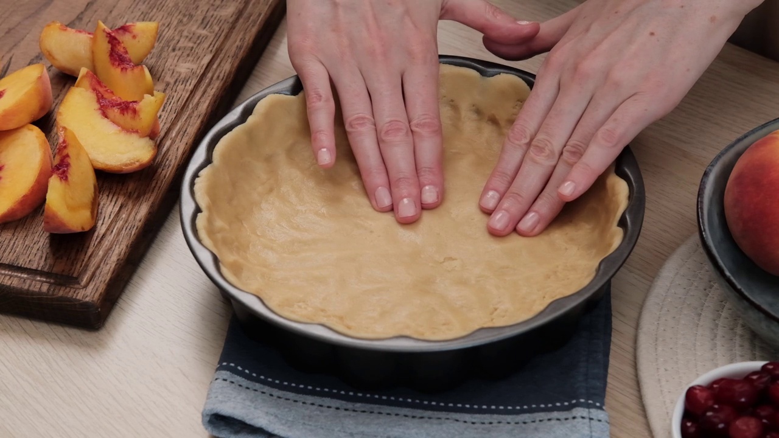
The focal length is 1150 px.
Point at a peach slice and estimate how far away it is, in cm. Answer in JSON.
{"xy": [80, 44], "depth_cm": 74.1}
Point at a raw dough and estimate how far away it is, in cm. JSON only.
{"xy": [381, 255], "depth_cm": 65.8}
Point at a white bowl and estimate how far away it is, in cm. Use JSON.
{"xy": [707, 379], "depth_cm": 55.6}
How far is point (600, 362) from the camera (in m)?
0.604
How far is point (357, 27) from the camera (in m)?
0.701
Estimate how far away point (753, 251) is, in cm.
59.8
